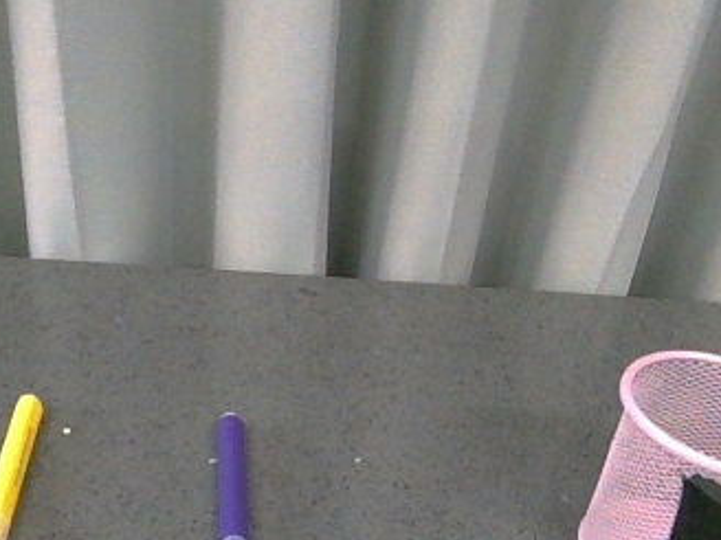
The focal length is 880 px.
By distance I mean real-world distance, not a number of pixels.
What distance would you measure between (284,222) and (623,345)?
10.06 inches

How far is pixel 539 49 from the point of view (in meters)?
0.64

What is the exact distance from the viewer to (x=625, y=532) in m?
0.41

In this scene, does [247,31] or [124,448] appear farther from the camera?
[247,31]

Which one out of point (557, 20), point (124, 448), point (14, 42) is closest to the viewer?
point (124, 448)

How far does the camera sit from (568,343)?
0.64m

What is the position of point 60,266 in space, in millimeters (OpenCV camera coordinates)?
(-232, -3, 657)

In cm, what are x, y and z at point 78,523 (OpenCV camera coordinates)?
(-14.1, 12.7, 41.7)

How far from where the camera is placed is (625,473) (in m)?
0.41

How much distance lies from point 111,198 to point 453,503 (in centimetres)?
34.6

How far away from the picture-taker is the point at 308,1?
22.58 inches

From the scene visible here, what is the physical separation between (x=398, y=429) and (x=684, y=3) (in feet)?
1.07

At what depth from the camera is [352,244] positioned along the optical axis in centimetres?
70.8

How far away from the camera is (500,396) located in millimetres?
568

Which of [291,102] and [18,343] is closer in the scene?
[18,343]

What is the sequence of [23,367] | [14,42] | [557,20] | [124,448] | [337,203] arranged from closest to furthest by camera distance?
1. [124,448]
2. [23,367]
3. [14,42]
4. [557,20]
5. [337,203]

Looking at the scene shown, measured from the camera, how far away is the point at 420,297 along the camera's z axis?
67.7 centimetres

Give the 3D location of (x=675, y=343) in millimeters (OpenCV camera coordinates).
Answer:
(221, 54, 659)

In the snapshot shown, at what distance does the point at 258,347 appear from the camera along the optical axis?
583 mm

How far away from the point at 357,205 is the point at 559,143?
154 mm

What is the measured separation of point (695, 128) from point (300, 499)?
1.357 ft

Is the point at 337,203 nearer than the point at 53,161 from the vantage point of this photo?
No

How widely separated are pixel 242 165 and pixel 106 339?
0.16 metres
